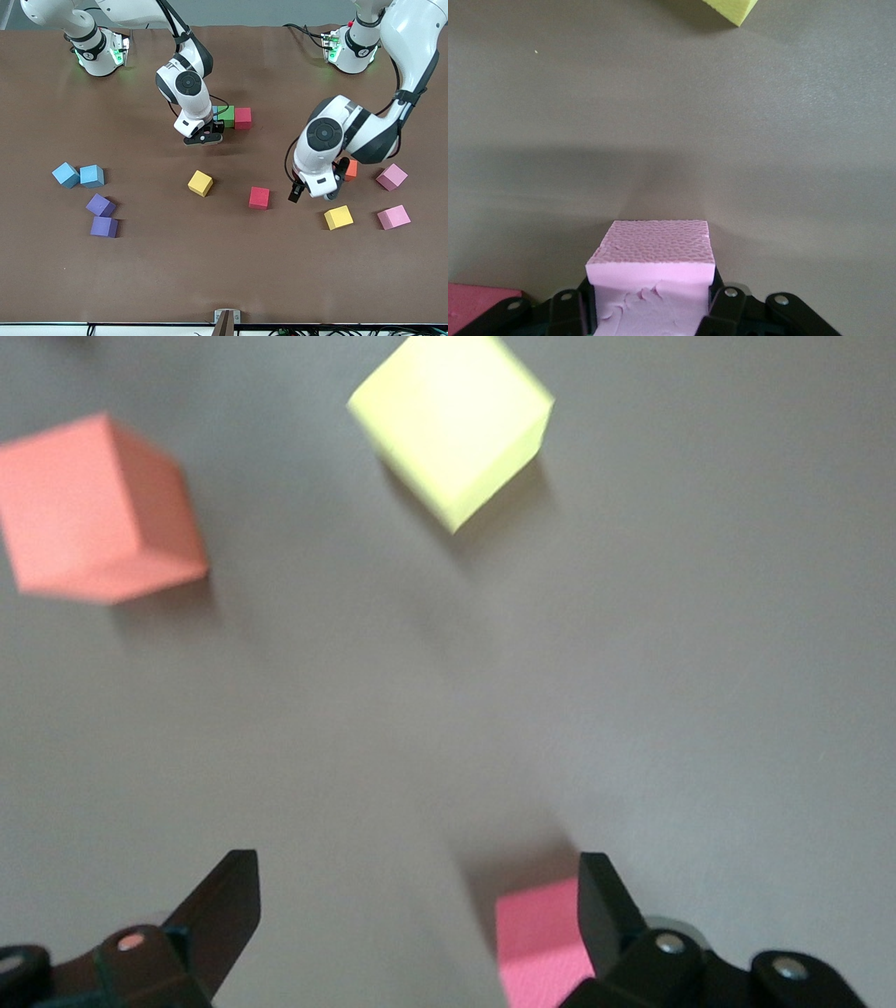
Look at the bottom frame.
[request] Given the gripper's current pointing direction, how far ahead of the fingertips is the yellow block at pixel (451, 421) (inches)?
[reply] 3.0 inches
[request] In the approach direction, what's the distance between the fingertips and the orange block at pixel (98, 511) (inches)?
[reply] 3.3 inches
[request] Camera frame question: should the TCP go up or down to point at the orange block at pixel (98, 511)?
[reply] up
[request] Quick one: lateral offset from the jaws to the orange block at pixel (98, 511) (inches)?
[reply] left: 5.7 inches
[request] Figure out if the end effector must move up or down in its own image frame to point at the yellow block at pixel (451, 421).
[reply] up
[request] From the jaws, how far left or right is the yellow block at pixel (451, 421) (inches)?
[reply] right: 0.4 inches
